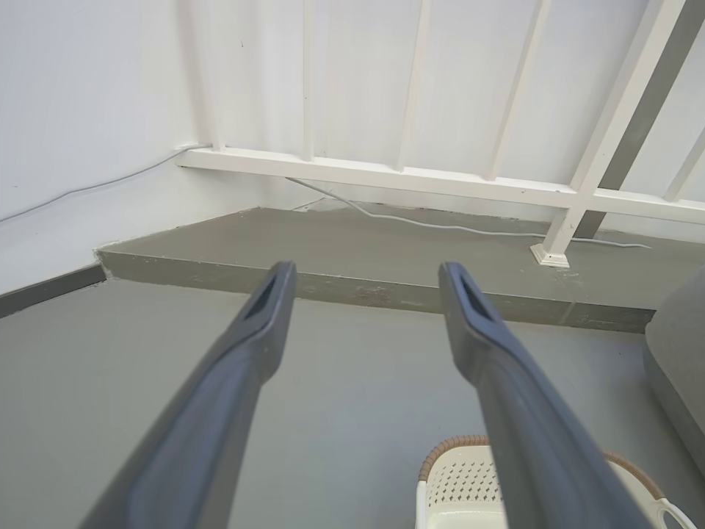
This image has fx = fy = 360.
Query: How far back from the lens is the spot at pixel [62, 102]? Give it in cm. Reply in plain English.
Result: The camera sees the spot at pixel [62, 102] at a depth of 60.2 cm.
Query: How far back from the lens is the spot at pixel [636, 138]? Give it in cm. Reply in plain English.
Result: The camera sees the spot at pixel [636, 138] at a depth of 87.5 cm.
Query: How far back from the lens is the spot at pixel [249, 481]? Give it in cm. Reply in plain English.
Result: The camera sees the spot at pixel [249, 481] at a depth of 52.2 cm.
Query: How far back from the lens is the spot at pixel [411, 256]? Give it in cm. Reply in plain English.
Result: The camera sees the spot at pixel [411, 256] at a depth of 85.6 cm.
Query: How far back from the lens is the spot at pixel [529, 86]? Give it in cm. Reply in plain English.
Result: The camera sees the spot at pixel [529, 86] at a depth of 86.1 cm.
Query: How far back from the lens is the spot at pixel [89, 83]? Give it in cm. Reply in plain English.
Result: The camera sees the spot at pixel [89, 83] at a depth of 61.0 cm.
